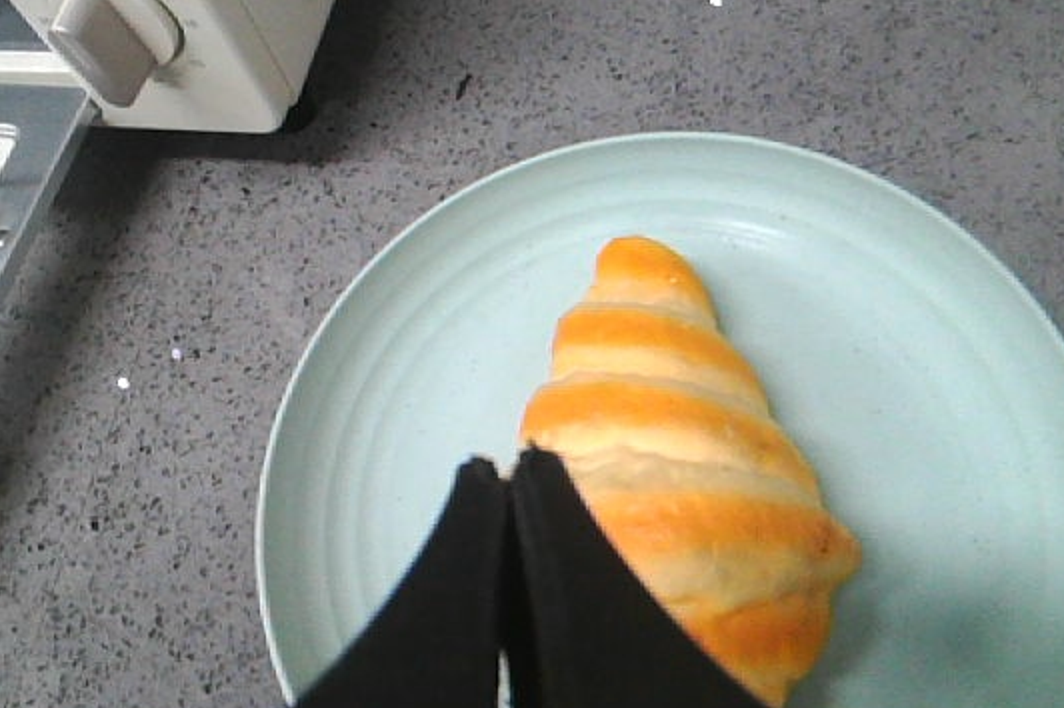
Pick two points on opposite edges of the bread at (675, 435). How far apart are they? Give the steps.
Physical size ≈ 9.3 cm
Edge pixels: (568, 311), (833, 616)
Size in the image = √((833 − 568)² + (616 − 311)²) = 404 px
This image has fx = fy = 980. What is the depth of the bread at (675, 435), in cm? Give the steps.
Depth = focal length × physical size / size in the image = 980 × 9.3 / 404 = 22.6 cm
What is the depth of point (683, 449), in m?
0.21
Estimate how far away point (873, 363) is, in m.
0.26
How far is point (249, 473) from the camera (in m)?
0.28
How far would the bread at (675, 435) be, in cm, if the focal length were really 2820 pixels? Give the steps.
Depth = focal length × physical size / size in the image = 2820 × 9.3 / 404 = 64.9 cm
